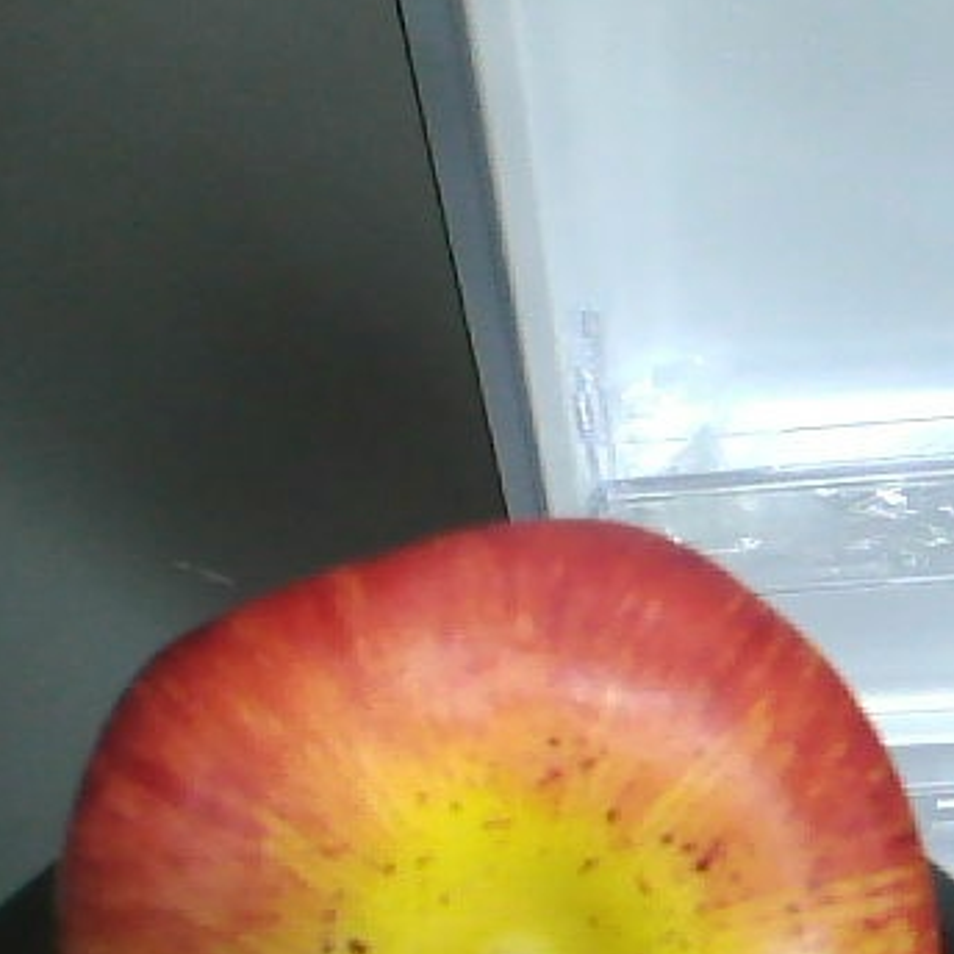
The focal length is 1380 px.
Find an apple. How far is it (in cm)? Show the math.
Position in the image: (500, 947)
Edge pixels: (59, 913), (933, 913)
Span in pixels = 933 - 59 = 874 px
True span ≈ 5.8 cm
Depth = focal length · true span / span in pixels = 1380 · 5.8 / 874 = 9.2 cm
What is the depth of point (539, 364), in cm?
47.9
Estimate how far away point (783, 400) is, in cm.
53.2
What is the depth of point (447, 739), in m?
0.092
